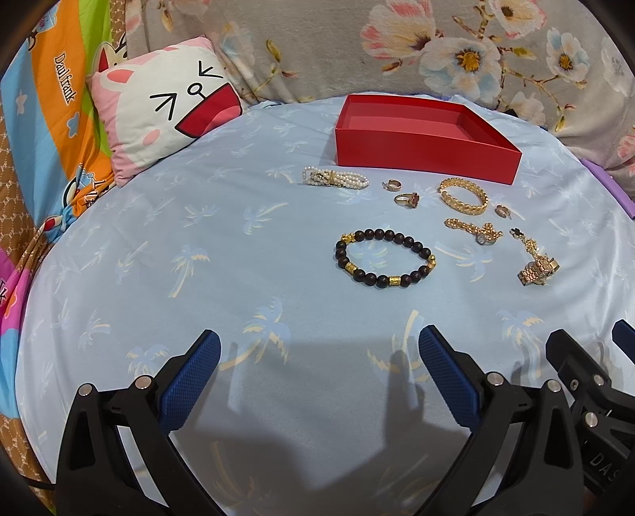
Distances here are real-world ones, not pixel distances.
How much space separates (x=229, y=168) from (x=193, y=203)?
0.086 meters

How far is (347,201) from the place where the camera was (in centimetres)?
22.7

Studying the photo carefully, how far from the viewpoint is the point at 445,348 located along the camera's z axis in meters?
0.085

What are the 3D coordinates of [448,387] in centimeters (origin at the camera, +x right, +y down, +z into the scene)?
(5.1, 5.0, 7.5)

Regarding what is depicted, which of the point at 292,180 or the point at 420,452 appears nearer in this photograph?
the point at 420,452

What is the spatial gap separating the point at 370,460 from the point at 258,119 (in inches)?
21.64

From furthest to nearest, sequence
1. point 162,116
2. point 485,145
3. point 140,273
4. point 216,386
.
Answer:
point 162,116 > point 485,145 > point 140,273 > point 216,386

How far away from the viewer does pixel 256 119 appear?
1.456 ft

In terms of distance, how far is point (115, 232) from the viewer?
244 mm

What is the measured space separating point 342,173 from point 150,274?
0.708ft

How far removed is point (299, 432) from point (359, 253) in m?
0.128

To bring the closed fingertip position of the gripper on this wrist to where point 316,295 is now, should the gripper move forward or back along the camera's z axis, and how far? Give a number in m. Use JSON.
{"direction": "forward", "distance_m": 0.026}

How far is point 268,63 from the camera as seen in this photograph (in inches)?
18.53

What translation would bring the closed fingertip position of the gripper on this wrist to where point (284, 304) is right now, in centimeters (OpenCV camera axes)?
(-2.1, -0.5, 2.4)

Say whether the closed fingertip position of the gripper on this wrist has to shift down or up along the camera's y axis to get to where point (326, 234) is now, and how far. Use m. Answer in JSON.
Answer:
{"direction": "up", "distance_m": 0.054}

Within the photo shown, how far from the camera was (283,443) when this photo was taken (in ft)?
0.313

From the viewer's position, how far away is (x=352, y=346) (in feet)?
0.428

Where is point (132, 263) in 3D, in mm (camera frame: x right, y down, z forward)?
(-189, 6, 196)

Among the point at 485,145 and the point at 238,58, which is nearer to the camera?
the point at 485,145

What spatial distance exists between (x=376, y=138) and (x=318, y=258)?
162 mm

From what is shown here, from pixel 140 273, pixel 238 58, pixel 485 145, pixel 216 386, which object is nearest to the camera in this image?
pixel 216 386

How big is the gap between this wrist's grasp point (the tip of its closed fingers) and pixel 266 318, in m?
0.037

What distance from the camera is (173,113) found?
1.243 feet

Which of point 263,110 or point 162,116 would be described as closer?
point 162,116

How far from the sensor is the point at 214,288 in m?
0.167

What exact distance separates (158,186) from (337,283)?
0.332m

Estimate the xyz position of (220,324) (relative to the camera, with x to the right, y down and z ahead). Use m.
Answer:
(-0.064, 0.044, 0.147)
